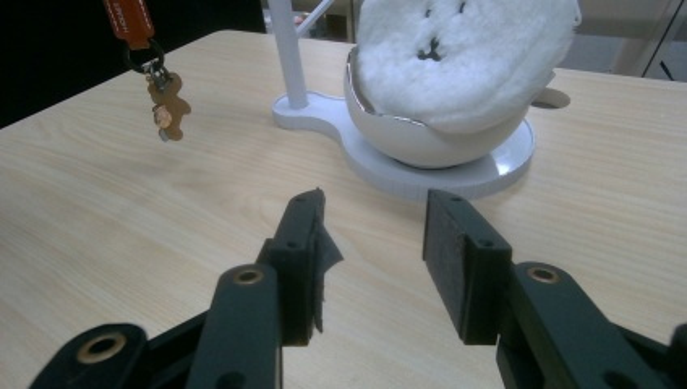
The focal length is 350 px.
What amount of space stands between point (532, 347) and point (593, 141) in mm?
322

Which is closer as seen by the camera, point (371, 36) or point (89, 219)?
point (371, 36)

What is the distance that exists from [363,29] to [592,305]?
9.79 inches

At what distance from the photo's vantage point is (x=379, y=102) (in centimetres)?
24.1

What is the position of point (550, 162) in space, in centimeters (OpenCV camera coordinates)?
(17.2, -2.7, 29.0)

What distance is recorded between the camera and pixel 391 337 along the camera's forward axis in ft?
0.631

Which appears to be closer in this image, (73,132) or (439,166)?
(439,166)

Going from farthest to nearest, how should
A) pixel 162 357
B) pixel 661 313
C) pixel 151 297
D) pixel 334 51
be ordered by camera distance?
pixel 334 51, pixel 151 297, pixel 661 313, pixel 162 357

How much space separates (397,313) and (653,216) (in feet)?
0.629

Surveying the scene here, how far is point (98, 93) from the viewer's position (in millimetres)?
460

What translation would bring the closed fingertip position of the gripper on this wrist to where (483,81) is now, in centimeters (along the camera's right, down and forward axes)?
(6.5, -6.8, 7.0)

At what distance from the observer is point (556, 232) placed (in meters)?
0.235

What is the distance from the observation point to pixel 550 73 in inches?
6.91

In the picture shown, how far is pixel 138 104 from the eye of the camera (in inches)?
16.94

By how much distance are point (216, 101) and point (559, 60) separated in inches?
14.24

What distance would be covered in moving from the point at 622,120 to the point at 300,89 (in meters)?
0.311

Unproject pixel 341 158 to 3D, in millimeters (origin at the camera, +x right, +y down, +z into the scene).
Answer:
(-1, -34, 318)

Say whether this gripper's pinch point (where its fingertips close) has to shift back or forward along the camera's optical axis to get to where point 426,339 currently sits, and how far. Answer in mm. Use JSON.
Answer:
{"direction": "forward", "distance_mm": 78}

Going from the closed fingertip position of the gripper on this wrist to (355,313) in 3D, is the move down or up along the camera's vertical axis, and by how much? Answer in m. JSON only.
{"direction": "down", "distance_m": 0.060}

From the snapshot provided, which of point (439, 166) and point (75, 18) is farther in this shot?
point (75, 18)

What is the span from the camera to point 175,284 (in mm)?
231

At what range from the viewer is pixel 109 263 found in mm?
248

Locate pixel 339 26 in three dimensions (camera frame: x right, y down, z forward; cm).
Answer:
(-1.5, -101.8, 210.9)

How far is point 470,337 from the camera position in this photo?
79mm

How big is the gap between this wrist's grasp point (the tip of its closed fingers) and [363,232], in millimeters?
139

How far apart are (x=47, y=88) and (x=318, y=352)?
2.629ft

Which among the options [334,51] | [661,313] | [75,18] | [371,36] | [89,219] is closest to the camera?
[661,313]
